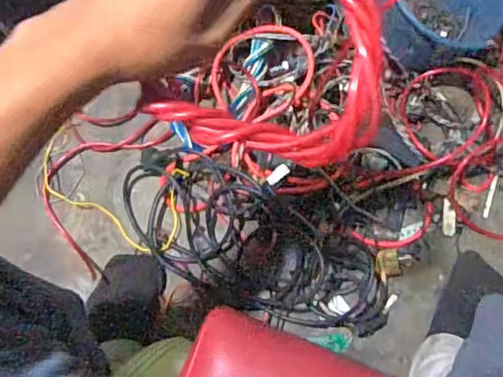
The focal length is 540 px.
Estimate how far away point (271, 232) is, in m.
0.733
